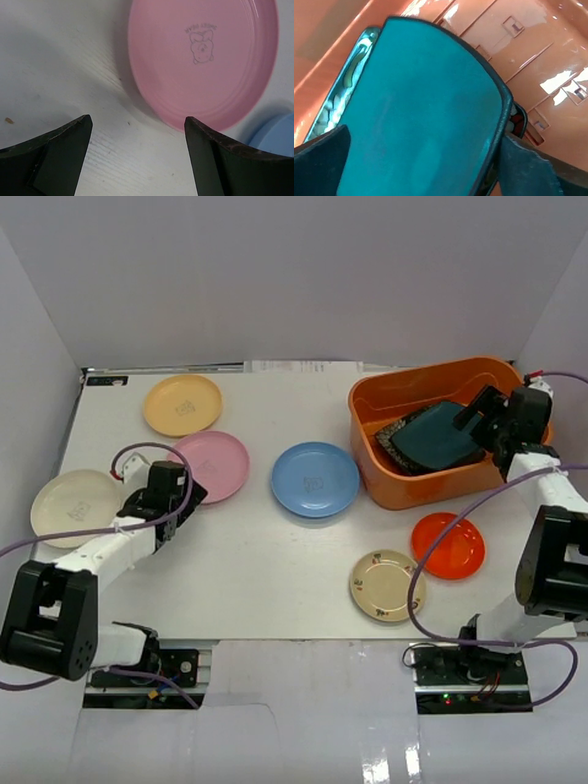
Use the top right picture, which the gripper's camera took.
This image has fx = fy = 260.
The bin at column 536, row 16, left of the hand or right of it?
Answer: right
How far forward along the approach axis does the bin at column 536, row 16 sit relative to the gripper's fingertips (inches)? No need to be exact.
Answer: 5 inches
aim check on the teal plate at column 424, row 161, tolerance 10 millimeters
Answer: no
